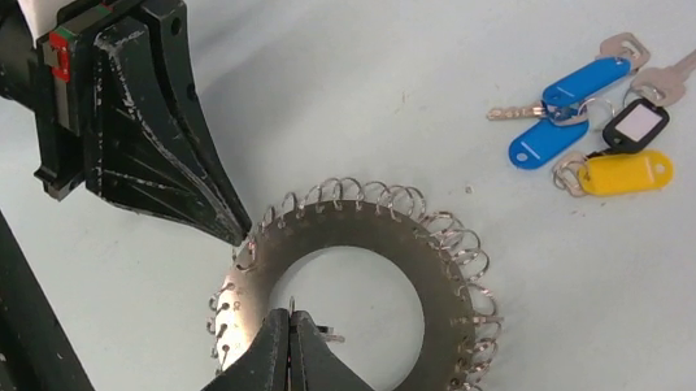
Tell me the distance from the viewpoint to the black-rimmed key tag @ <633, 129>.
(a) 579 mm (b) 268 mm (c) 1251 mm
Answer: (b) 268 mm
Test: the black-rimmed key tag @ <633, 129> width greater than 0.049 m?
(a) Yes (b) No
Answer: (b) No
